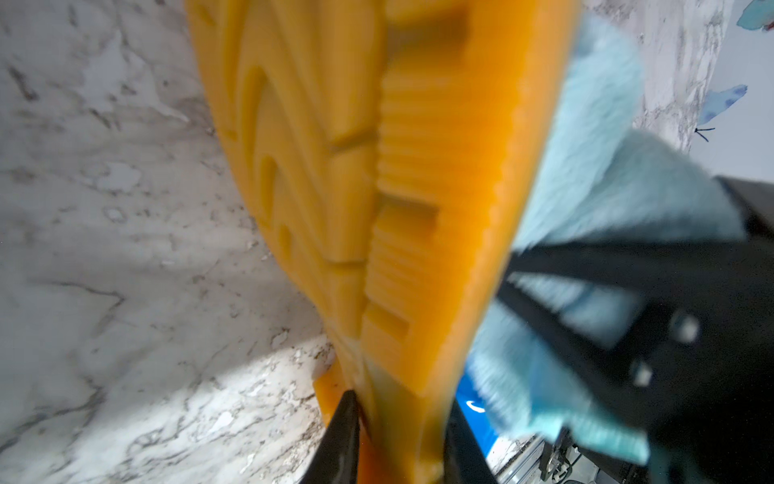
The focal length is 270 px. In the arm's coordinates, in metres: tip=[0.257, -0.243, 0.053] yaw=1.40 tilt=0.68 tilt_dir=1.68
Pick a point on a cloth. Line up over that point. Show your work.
Cloth: pixel (616, 187)
Going straight down, the gripper lands at: (337, 342)
Error right in the image ≈ 0.062 m
Error up in the image ≈ 0.068 m
Image right, in the arm's axes = (cos(yaw), sin(yaw)) = (cos(1.40), sin(1.40)) = (0.170, 0.985)
Image up, in the arm's axes = (-sin(yaw), cos(yaw)) = (-0.985, 0.170)
Move = error right · image right + error up · image up = 0.062 · (0.170, 0.985) + 0.068 · (-0.985, 0.170) = (-0.056, 0.073) m
Goal = tip + move = (0.257, -0.243) + (-0.056, 0.073) = (0.201, -0.170) m
Distance to move = √((-0.056)² + 0.073²) = 0.092 m
Already lined up (within 0.02 m)? 0.092 ≥ 0.02, so no
